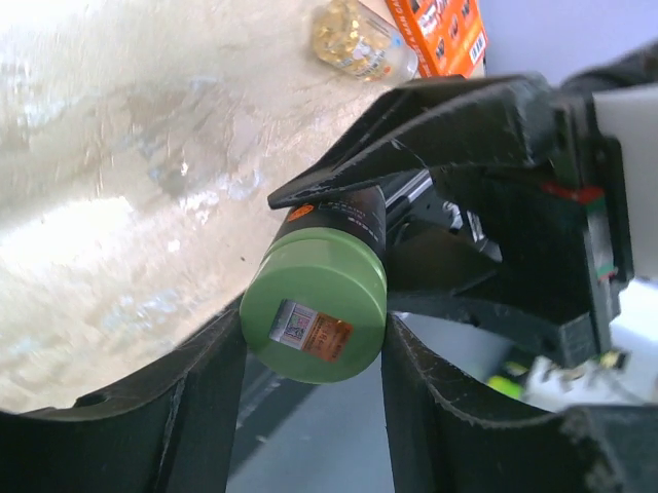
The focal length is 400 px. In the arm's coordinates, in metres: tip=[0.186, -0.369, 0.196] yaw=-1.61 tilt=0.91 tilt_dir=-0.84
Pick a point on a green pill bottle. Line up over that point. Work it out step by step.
Green pill bottle: pixel (314, 300)
Going straight down, the gripper lands at: (313, 315)
Offset right in the image ≈ -0.012 m
Offset up in the image ≈ 0.014 m
Image right, in the arm's axes = (cos(yaw), sin(yaw)) = (cos(-1.61), sin(-1.61)) = (-0.039, -0.999)
Image up, in the arm's axes = (-sin(yaw), cos(yaw)) = (0.999, -0.039)
Move = offset right × image right + offset up × image up = -0.012 × (-0.039, -0.999) + 0.014 × (0.999, -0.039) = (0.014, 0.011) m
Target = tip + move = (0.186, -0.369) + (0.014, 0.011) = (0.200, -0.358) m
Distance to move = √(0.014² + 0.011²) = 0.018 m
Lined up already (within 0.02 m)? 0.018 < 0.02, so yes
